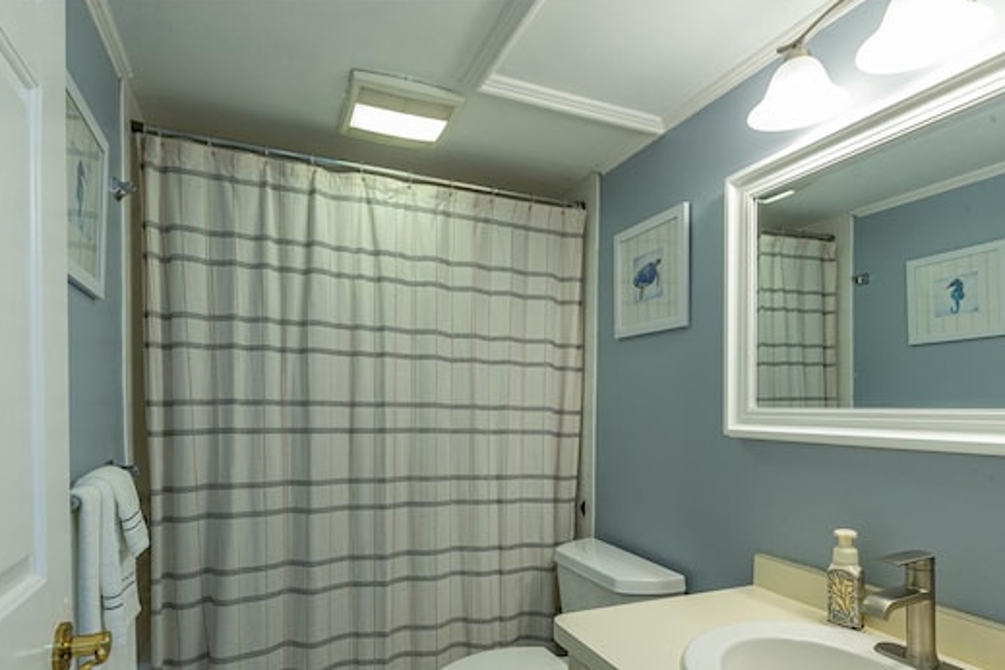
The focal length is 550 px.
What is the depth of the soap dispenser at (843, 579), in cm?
106.2
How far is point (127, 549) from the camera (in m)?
1.130
